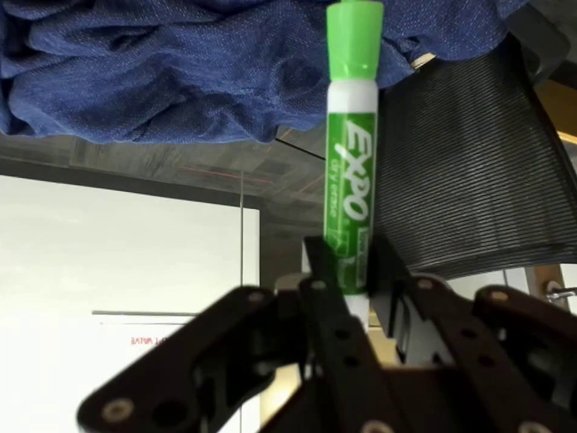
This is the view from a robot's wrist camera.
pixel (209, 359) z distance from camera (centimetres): 10
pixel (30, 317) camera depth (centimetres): 237
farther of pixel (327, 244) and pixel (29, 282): pixel (29, 282)
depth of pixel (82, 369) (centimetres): 243
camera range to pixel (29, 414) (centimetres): 225
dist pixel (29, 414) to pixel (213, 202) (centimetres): 168
